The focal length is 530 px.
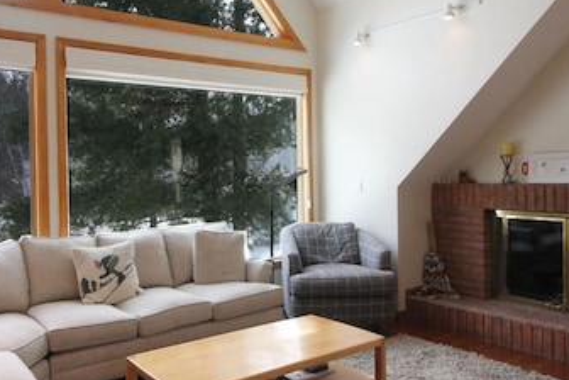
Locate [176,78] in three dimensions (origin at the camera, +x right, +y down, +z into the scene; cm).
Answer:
(-88, -89, 414)

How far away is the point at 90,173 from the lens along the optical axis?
148 inches

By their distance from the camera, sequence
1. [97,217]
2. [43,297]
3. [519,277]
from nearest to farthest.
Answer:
[43,297], [97,217], [519,277]

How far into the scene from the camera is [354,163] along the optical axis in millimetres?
4889

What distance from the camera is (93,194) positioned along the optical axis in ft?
12.4

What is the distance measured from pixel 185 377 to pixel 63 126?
83.7 inches

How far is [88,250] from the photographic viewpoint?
10.9 ft

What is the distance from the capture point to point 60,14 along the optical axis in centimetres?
352

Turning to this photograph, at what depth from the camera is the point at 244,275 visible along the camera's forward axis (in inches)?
156

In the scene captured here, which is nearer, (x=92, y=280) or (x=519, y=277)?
(x=92, y=280)

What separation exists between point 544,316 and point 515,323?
259 mm

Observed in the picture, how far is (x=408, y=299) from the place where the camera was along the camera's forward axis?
4.62m

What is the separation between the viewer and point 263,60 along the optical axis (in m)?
4.77

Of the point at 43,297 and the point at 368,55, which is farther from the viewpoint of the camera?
the point at 368,55

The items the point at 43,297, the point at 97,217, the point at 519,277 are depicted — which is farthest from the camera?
the point at 519,277

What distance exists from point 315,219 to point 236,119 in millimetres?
1268

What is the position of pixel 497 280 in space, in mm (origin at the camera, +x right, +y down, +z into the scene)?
(1705, 739, 4652)

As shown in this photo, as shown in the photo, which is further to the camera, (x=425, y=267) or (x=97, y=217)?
(x=425, y=267)

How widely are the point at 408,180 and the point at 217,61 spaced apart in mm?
1881

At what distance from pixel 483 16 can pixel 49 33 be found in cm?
308

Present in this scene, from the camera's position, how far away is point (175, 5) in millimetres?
4217

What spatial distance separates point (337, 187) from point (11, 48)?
305 centimetres

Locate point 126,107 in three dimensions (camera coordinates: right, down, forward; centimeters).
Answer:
(-124, -64, 395)
